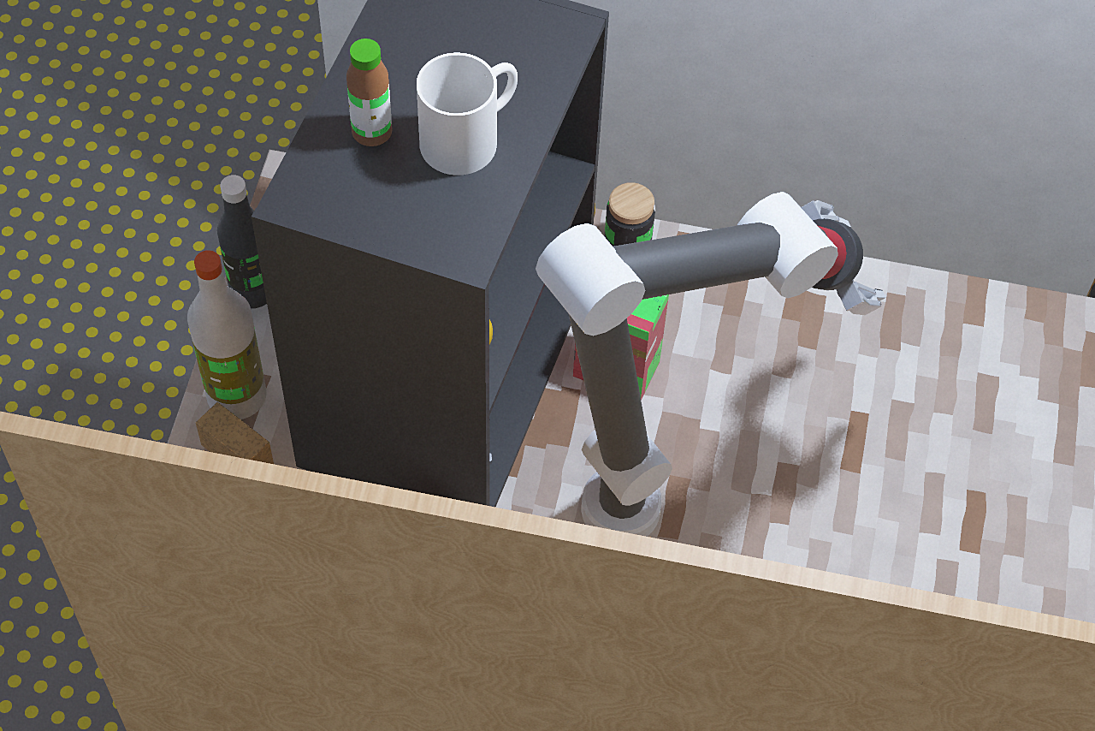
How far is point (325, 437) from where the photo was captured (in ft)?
7.801

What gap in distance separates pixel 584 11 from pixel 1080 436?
34.32 inches

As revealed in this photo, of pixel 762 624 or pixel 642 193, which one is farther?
pixel 642 193

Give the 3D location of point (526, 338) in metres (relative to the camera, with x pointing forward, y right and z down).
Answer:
(2.566, -0.027, -0.035)

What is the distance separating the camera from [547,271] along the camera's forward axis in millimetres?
1923

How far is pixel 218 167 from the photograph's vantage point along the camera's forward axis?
12.597 feet

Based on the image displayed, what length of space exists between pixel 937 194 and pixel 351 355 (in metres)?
1.157

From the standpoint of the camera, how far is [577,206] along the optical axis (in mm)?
2360

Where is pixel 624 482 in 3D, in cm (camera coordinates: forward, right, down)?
(229.7, 8.9, 13.5)

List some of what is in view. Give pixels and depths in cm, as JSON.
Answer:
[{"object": "mug", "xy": [460, 93], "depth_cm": 205.6}, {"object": "box", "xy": [232, 436], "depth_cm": 242.8}]

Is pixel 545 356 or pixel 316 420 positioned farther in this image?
pixel 545 356

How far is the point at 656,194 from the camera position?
10.252 feet

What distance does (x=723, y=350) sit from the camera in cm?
257.7

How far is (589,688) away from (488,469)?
11.95 inches

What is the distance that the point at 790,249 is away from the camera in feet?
6.568

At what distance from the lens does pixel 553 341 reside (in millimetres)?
2564

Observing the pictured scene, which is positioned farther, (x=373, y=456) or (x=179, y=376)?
(x=179, y=376)

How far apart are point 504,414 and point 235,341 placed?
0.361m
